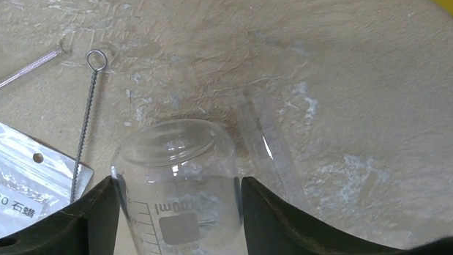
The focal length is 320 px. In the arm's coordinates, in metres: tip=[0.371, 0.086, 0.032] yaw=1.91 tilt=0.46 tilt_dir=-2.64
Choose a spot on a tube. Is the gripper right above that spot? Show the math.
Tube: pixel (56, 54)
Spot straight below the gripper: (181, 182)
Gap right in the image ≈ -0.059 m
Gap up in the image ≈ 0.055 m
Image right, in the arm's axes = (cos(yaw), sin(yaw)) = (cos(1.91), sin(1.91)) = (-0.333, 0.943)
Image up, in the arm's axes = (-sin(yaw), cos(yaw)) = (-0.943, -0.333)
Move = gap right × image right + gap up × image up = -0.059 × (-0.333, 0.943) + 0.055 × (-0.943, -0.333) = (-0.032, -0.074) m
Target = tip + move = (0.371, 0.086) + (-0.032, -0.074) = (0.339, 0.012) m
Length of the move = √((-0.032)² + (-0.074)²) = 0.081 m
Lined up (within 0.02 m)? 0.081 ≥ 0.02, so no
